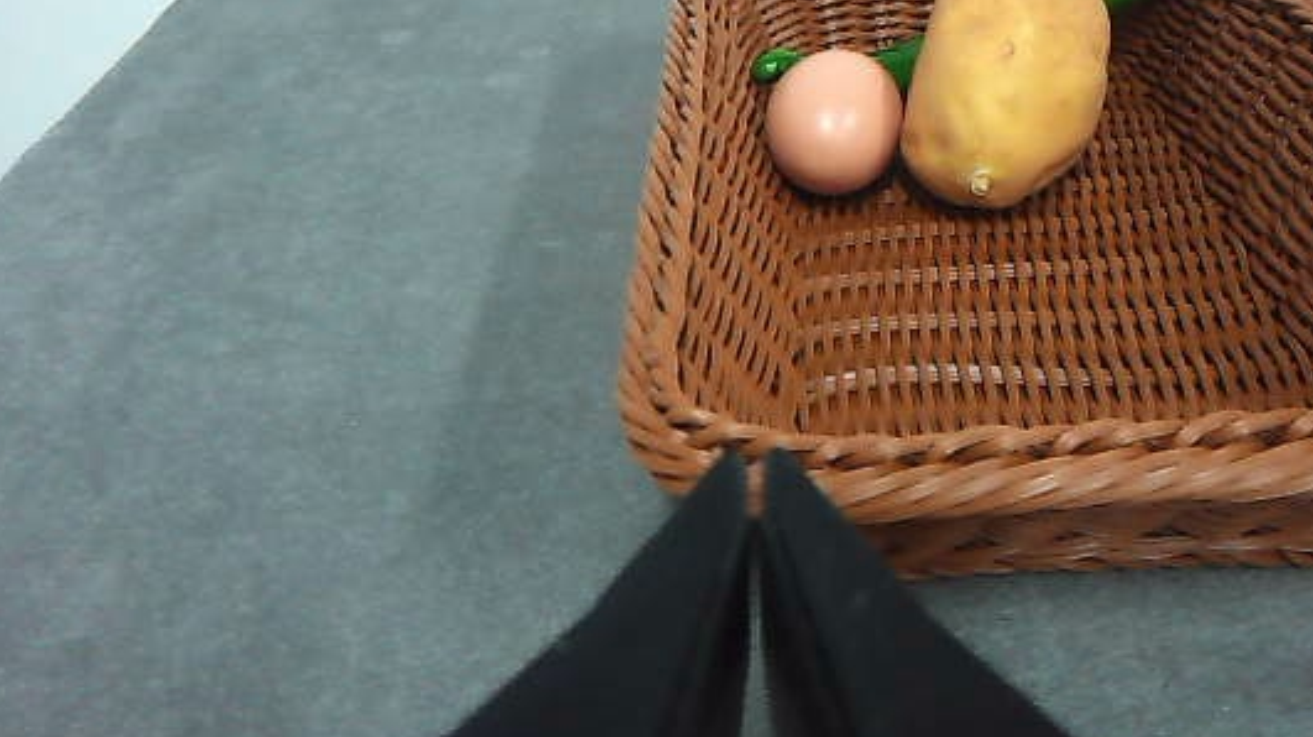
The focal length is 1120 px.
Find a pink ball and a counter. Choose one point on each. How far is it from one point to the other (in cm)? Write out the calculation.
Pink ball: at (834, 122), depth ≈ 33.7 cm
Counter: at (320, 364), depth ≈ 33.3 cm
Offset in the image plane ≈ 16.9 cm
Depth offset = 33.7 − 33.3 = 0.4 cm
Distance = √(offset in the image plane² + depth offset²) = √(16.9² + 0.4²) = 16.9 cm
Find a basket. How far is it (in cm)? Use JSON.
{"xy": [1034, 463], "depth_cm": 19.5}
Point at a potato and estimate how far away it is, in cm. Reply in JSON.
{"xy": [1010, 75], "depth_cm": 31.0}
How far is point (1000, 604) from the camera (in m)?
0.244
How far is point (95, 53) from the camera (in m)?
0.733
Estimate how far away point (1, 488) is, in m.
0.301
